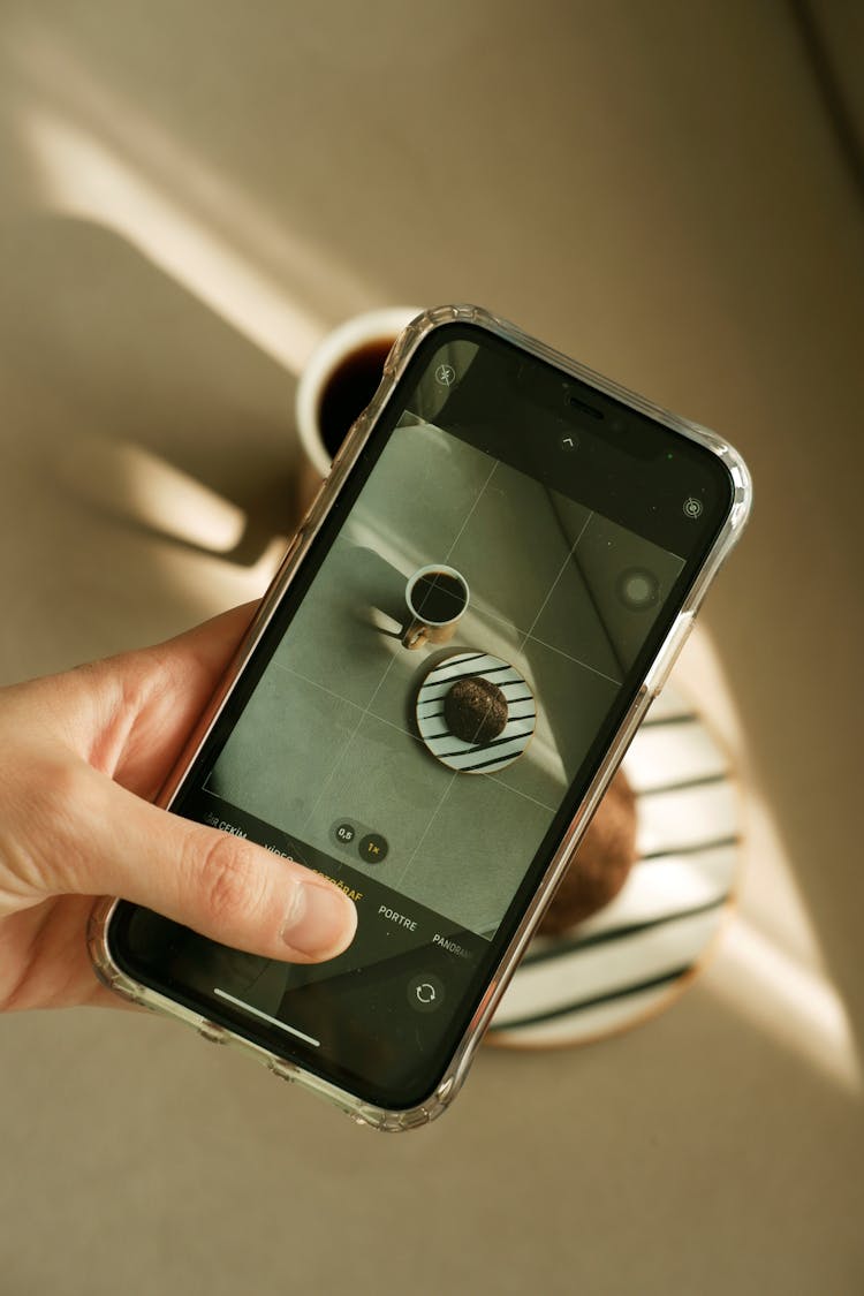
estimated width of the smartphone - 72 mm
the clear phone case width across - 73 mm
the clear phone case distance from viewpoint - 327 mm
the clear phone case tip-to-tip length - 146 mm
the smartphone overall length - 145 mm
